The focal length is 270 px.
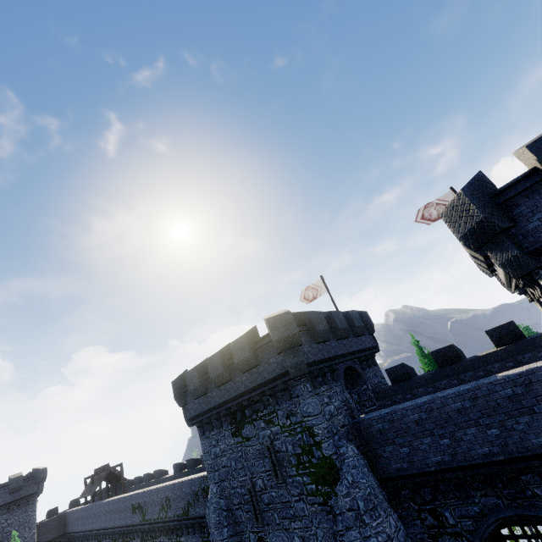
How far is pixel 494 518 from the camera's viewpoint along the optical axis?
1055 cm

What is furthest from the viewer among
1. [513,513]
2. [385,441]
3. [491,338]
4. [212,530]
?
[212,530]

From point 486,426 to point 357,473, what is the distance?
5.56 metres

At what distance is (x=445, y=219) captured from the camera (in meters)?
9.95

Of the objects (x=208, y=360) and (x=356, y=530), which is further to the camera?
(x=208, y=360)

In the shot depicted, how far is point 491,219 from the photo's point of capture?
27.7 feet

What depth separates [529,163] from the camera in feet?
28.0

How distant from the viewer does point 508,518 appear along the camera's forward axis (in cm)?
1027

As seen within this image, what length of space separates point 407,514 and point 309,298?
48.6 feet

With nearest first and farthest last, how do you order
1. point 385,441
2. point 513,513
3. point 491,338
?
1. point 513,513
2. point 385,441
3. point 491,338

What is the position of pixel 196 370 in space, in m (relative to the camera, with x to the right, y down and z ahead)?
(-4.79, 6.43, 17.52)

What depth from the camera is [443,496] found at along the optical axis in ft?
38.5

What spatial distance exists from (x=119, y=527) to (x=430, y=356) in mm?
36707

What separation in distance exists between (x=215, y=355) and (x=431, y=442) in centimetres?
1159

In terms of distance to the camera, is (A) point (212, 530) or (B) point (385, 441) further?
(A) point (212, 530)

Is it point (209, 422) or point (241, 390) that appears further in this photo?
point (209, 422)

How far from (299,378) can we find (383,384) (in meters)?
8.91

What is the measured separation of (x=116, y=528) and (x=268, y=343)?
34.0 meters

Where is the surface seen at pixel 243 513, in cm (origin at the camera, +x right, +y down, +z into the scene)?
(-151, 1333, 1489)

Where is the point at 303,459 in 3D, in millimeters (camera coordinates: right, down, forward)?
(1545, 8930, 12844)

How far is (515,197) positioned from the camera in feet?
27.8

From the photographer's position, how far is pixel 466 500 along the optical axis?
11.3 metres

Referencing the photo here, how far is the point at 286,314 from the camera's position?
14.1 metres
